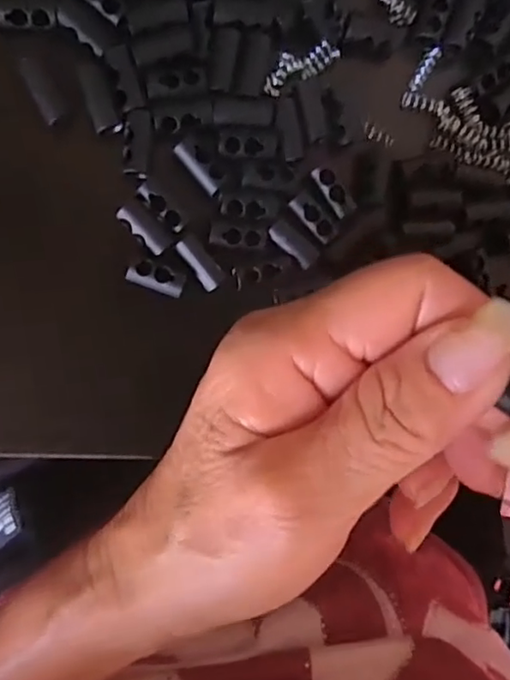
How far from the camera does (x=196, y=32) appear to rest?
0.180 m

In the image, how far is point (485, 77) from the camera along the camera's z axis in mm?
199

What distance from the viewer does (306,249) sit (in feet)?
0.626

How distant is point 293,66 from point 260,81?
0.040ft

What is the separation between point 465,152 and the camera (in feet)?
0.666

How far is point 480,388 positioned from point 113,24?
0.143 meters

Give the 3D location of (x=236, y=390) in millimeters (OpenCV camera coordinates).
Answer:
(-5, 12, 133)

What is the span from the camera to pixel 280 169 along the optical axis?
18.7 centimetres

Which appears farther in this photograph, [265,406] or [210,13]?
[210,13]

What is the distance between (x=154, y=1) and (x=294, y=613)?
0.824ft

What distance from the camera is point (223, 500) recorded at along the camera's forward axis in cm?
13.0

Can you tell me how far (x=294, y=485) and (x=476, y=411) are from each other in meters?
0.041

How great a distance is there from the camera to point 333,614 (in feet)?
0.923

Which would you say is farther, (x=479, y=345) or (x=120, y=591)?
(x=120, y=591)

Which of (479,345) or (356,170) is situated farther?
(356,170)

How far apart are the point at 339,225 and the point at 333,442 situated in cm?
8.8

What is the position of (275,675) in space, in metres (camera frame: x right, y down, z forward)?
(0.009, 0.148, 0.254)

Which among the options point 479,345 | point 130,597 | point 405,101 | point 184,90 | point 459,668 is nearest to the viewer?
point 479,345

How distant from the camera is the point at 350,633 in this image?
281mm

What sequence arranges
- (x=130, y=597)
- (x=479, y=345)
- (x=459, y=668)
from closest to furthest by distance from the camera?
(x=479, y=345) → (x=130, y=597) → (x=459, y=668)

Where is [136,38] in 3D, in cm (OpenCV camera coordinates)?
(-3.5, -8.8, 17.5)

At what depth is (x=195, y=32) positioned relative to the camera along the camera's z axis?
18.0cm

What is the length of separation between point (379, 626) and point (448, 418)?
20.6 centimetres
